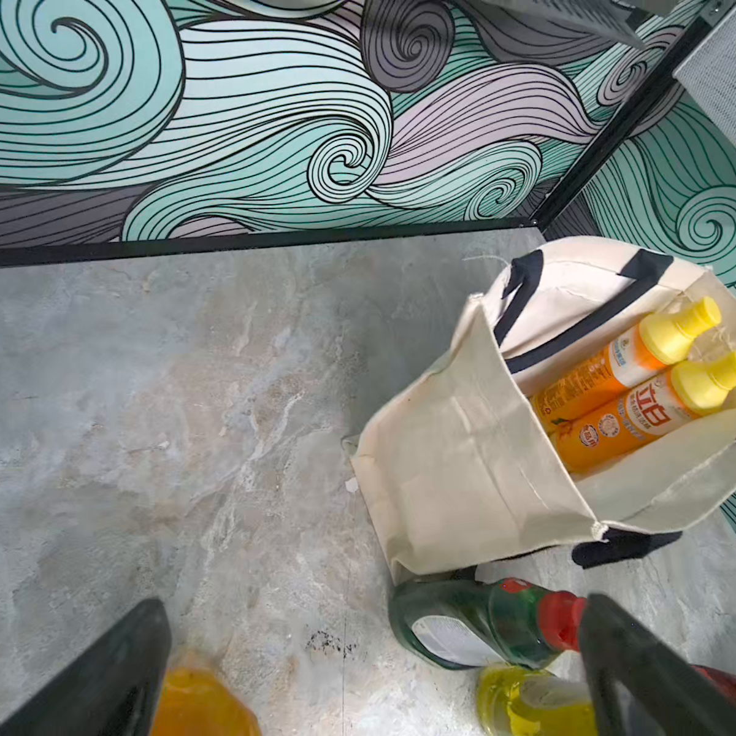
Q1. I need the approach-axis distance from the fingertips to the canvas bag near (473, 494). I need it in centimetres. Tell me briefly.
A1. The canvas bag near (473, 494) is 16.0 cm ahead.

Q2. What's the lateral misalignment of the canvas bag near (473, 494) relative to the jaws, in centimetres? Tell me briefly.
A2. Probably 7.0 cm right.

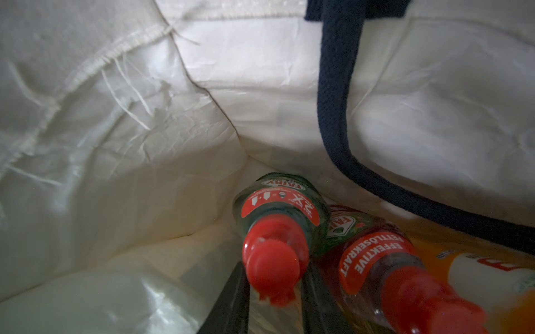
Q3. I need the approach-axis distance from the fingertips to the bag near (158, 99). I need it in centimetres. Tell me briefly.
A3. The bag near (158, 99) is 2.7 cm ahead.

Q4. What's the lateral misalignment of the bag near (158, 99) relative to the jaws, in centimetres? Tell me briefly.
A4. Probably 5.4 cm left.

